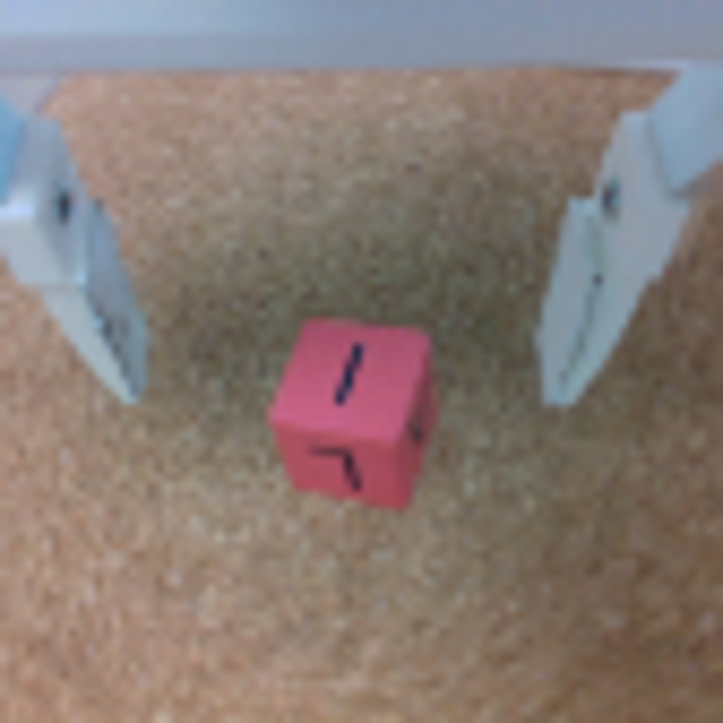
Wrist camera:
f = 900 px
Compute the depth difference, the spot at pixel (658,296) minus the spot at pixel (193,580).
3.9cm
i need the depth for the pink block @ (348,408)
22.6cm
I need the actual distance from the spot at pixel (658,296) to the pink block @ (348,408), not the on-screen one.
11.4cm
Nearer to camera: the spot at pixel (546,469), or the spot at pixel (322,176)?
The spot at pixel (546,469)
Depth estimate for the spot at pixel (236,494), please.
25.7cm
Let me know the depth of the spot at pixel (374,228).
31.5cm
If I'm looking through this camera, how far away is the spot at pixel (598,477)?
24.7cm
